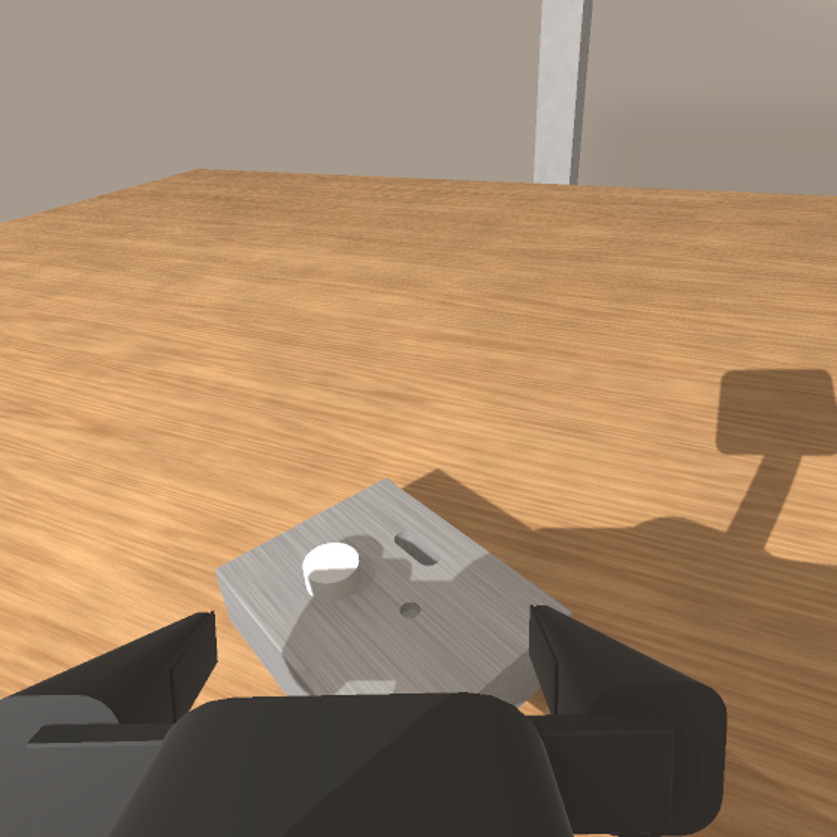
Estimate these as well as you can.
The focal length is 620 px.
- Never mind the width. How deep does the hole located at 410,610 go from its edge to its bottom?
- ~0.004 meters.
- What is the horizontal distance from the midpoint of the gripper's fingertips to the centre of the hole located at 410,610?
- ~0.033 meters.
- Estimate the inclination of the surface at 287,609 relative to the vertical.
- ~90 deg.
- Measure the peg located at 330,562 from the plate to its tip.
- ~0.009 meters.
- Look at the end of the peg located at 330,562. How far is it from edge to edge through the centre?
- ~0.020 meters.
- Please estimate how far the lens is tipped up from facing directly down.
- ~58 deg.
